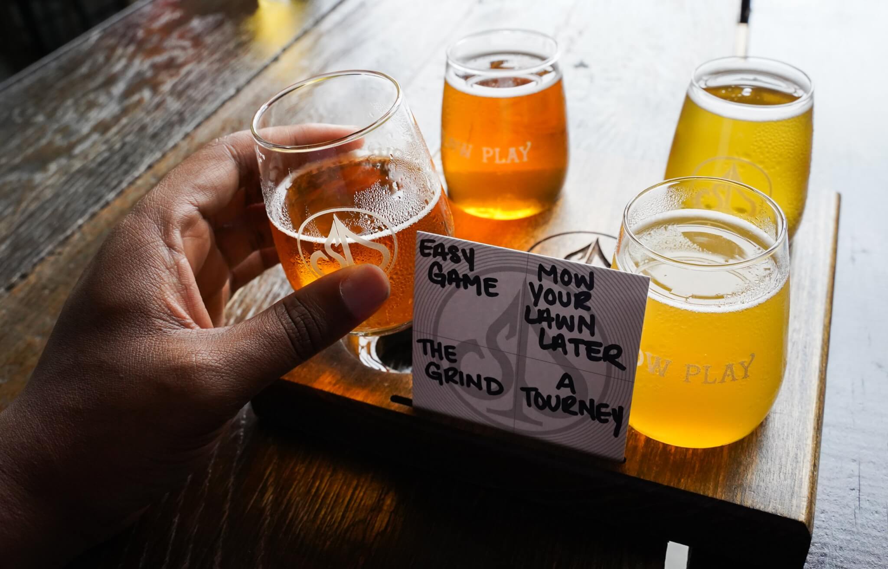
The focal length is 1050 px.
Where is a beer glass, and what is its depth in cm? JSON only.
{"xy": [349, 184], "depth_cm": 36.6}
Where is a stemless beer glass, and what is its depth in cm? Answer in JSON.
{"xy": [708, 308], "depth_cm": 31.3}
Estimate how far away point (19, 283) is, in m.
0.488
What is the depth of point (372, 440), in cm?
38.3
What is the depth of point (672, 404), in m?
0.333
